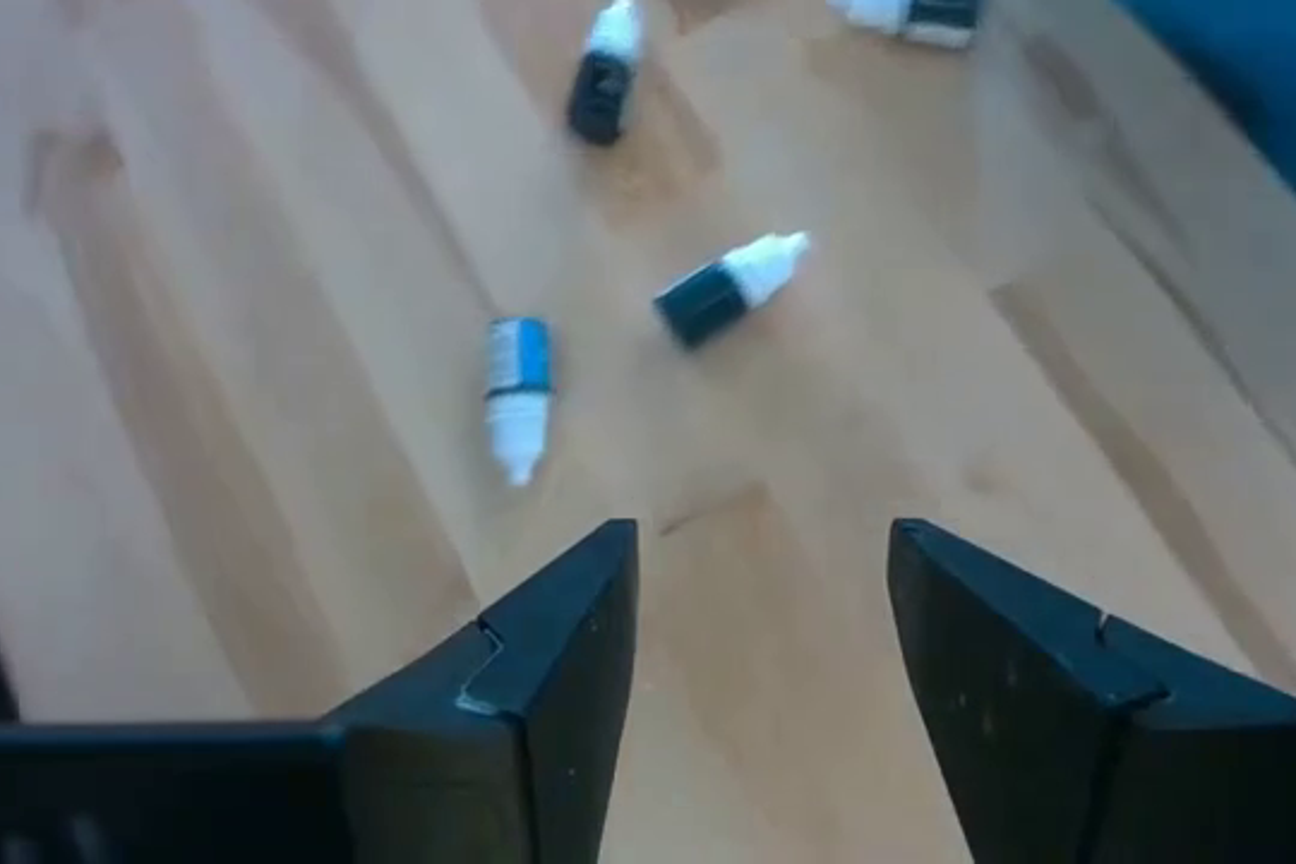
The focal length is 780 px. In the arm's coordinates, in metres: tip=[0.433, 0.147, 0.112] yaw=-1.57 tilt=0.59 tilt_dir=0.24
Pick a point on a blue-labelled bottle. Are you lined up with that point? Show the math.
Blue-labelled bottle: at (514, 394)
Going straight down, the gripper lands at: (809, 581)
Offset right in the image ≈ -0.082 m
Offset up in the image ≈ 0.052 m
Image right, in the arm's axes = (cos(yaw), sin(yaw)) = (cos(-1.57), sin(-1.57)) = (0.001, -1.000)
Image up, in the arm's axes = (-sin(yaw), cos(yaw)) = (1.000, 0.001)
Move = offset right × image right + offset up × image up = -0.082 × (0.001, -1.000) + 0.052 × (1.000, 0.001) = (0.052, 0.082) m
Target = tip + move = (0.433, 0.147) + (0.052, 0.082) = (0.485, 0.229) m
Distance to move = √(0.052² + 0.082²) = 0.097 m
Lined up (within 0.02 m)? 0.097 ≥ 0.02, so no
